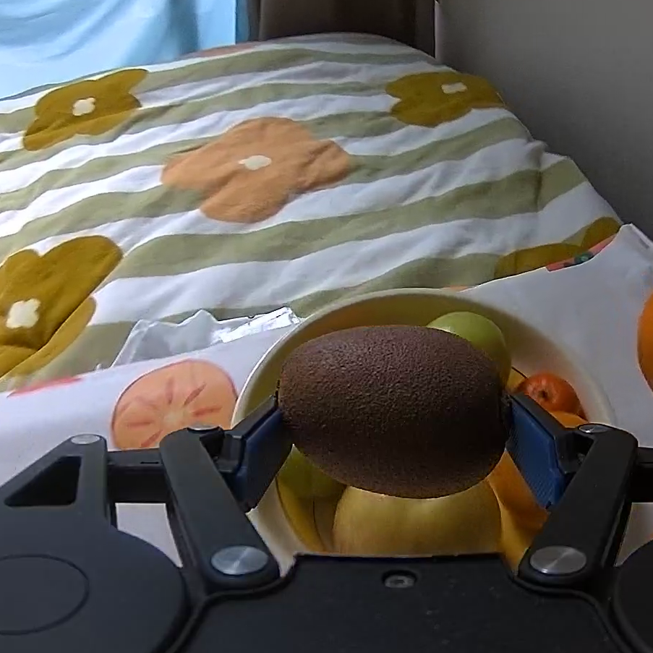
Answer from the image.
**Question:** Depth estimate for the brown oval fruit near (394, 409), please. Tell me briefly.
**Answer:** Maybe 127 millimeters.

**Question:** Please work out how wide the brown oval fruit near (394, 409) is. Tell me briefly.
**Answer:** 60 millimeters wide.

